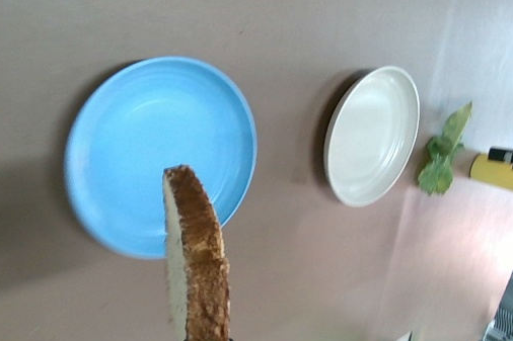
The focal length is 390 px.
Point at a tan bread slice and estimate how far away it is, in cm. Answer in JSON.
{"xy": [197, 270], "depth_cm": 14.9}
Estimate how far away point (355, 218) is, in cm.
64.4
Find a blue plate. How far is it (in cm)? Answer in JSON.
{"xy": [159, 154], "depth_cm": 39.0}
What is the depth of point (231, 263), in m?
0.514
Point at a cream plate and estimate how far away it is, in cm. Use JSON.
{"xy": [372, 134], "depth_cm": 58.4}
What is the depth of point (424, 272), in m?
0.880
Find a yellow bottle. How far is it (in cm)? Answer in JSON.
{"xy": [505, 167], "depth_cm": 78.9}
